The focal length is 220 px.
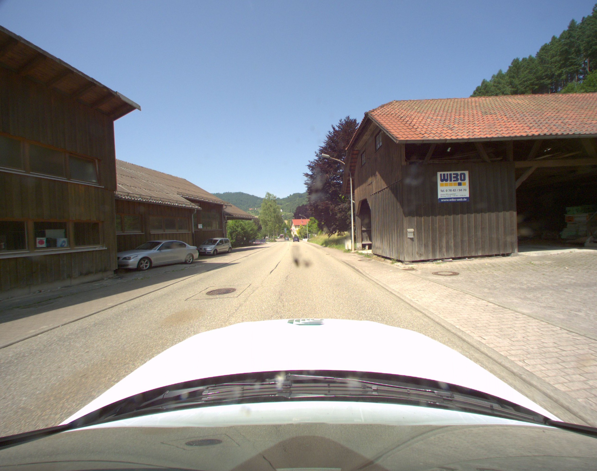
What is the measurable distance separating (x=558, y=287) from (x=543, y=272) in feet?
6.18

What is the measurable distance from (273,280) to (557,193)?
21809 millimetres

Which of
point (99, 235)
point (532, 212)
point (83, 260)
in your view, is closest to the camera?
point (83, 260)

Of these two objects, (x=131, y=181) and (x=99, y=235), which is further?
(x=131, y=181)

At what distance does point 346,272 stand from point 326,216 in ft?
50.5

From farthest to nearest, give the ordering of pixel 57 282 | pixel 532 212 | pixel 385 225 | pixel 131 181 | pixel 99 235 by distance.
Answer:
pixel 532 212 → pixel 131 181 → pixel 385 225 → pixel 99 235 → pixel 57 282

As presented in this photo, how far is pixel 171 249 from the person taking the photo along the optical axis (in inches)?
482

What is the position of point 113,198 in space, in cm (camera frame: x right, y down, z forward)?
(-782, -147, 924)

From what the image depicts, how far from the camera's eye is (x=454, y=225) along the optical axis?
9.32 m

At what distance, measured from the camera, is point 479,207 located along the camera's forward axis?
9321 mm

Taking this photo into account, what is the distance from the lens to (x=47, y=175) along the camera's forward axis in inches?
287

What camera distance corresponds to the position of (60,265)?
750 centimetres

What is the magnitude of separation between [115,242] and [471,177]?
15.1m

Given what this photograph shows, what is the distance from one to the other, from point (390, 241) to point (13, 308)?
12.6 metres

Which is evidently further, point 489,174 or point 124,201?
point 124,201

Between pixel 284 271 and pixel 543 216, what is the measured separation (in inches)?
830

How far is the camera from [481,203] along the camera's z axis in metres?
9.30

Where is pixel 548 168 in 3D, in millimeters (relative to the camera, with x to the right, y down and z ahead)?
(11299, -2969, 10267)

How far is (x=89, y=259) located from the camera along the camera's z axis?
8.36 metres

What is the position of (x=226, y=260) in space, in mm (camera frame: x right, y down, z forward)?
(-5354, 1817, 15675)

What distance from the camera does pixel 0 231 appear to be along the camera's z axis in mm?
9278

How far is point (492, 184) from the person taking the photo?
929 centimetres

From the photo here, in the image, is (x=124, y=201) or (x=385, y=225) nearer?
(x=385, y=225)
